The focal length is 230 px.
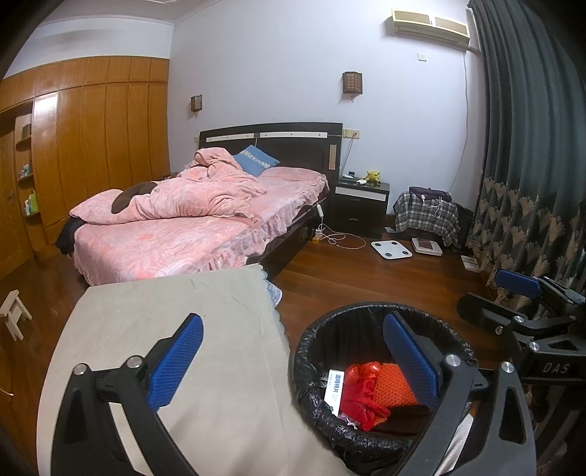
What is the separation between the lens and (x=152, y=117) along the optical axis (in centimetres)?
252.1

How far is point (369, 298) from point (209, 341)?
106.4 centimetres

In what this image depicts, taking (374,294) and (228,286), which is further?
(374,294)

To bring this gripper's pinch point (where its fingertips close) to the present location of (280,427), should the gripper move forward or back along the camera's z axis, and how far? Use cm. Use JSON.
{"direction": "forward", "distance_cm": 11.3}

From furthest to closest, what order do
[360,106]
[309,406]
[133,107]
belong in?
[133,107] > [360,106] > [309,406]

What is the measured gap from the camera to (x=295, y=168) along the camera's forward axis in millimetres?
2144

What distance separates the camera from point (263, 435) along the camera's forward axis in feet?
0.759

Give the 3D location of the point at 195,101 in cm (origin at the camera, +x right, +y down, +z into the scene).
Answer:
(-133.8, -203.1, 238.5)

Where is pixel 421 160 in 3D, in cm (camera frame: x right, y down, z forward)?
(123.4, -85.8, 178.7)

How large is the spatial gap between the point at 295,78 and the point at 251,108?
642mm

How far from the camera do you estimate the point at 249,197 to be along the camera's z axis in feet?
4.403

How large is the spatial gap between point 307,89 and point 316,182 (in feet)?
3.587

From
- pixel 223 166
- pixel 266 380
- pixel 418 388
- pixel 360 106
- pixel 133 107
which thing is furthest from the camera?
pixel 133 107

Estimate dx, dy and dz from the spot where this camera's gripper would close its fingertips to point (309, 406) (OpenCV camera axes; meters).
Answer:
(0.022, 0.178, 0.121)

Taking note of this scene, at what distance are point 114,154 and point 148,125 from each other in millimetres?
729

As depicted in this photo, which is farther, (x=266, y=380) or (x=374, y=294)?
(x=374, y=294)

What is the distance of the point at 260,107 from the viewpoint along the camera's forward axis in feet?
7.230

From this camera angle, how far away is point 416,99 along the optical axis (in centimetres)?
155.2

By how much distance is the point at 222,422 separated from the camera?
0.796ft

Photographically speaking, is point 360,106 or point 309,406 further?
point 360,106

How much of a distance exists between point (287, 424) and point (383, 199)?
182.8cm

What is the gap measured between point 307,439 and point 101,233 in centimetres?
136.4

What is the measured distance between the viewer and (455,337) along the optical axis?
0.339 m

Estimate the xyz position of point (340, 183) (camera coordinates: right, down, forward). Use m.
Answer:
(0.413, -0.584, 1.891)

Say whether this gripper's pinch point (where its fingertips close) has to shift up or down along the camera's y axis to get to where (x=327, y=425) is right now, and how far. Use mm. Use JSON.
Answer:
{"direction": "down", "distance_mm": 193}

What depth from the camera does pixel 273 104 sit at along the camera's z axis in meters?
2.134

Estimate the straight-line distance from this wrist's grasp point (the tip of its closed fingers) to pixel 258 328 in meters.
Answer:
0.325
